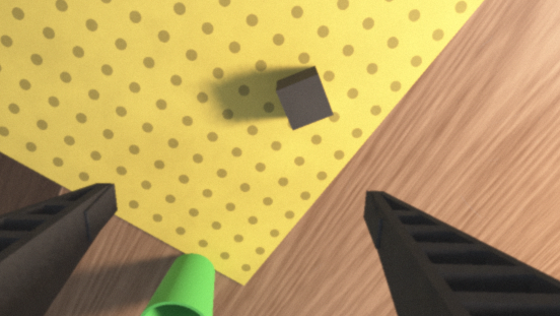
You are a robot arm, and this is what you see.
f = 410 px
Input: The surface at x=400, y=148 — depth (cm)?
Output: 38.7
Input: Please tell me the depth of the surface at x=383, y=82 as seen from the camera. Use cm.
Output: 35.9
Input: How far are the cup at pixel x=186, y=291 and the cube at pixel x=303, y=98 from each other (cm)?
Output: 20.4
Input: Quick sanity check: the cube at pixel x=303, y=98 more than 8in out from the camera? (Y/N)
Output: Y
